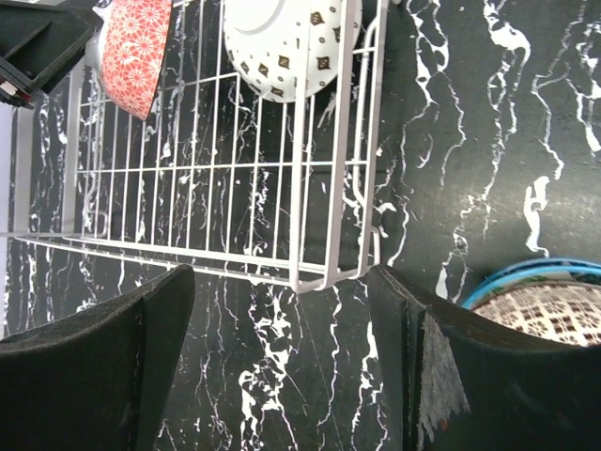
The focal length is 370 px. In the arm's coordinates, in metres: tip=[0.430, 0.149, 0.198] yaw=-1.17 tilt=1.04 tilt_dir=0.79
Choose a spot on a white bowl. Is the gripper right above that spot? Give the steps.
White bowl: at (261, 28)
Going straight down, the gripper lands at: (407, 257)
Gap right in the image ~ -0.069 m
Gap up in the image ~ 0.161 m
Image right, in the arm's axes = (cos(yaw), sin(yaw)) = (cos(-1.17), sin(-1.17)) = (0.390, -0.921)
Image up, in the arm's axes = (-sin(yaw), cos(yaw)) = (0.921, 0.390)
Move = gap right * image right + gap up * image up = -0.069 * (0.390, -0.921) + 0.161 * (0.921, 0.390) = (0.121, 0.126) m
Target = tip + move = (0.430, 0.149) + (0.121, 0.126) = (0.551, 0.275) m
Distance to move = sqrt(0.121**2 + 0.126**2) = 0.175 m
Lined up (within 0.02 m)? 0.175 >= 0.02, so no
